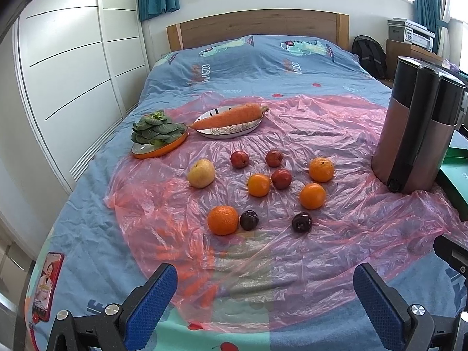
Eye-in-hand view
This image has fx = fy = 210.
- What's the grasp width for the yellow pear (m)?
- 0.054m.
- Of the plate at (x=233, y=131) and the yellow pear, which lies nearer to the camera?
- The yellow pear.
